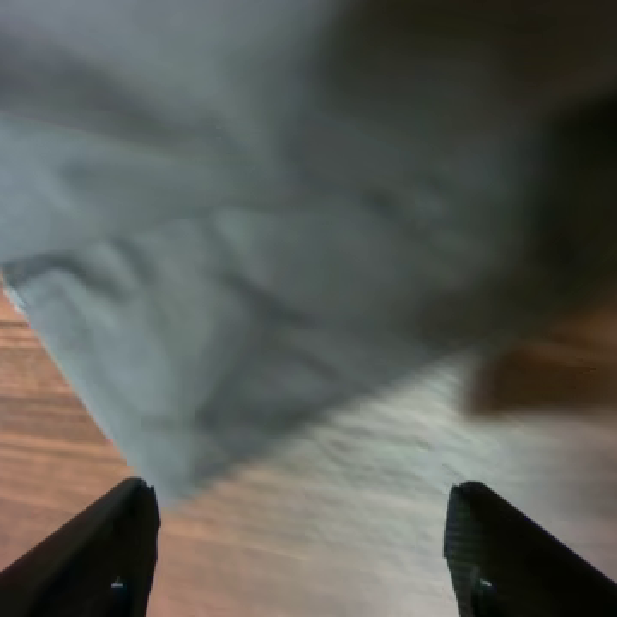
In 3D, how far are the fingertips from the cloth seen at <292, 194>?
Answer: Distance is 2.3 in.
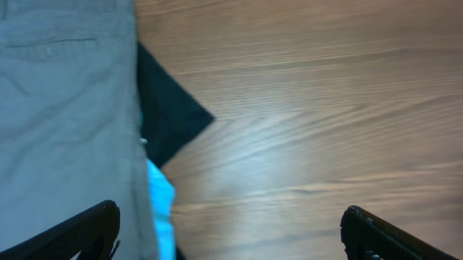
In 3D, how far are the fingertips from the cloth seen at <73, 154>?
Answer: Distance is 11.9 in.
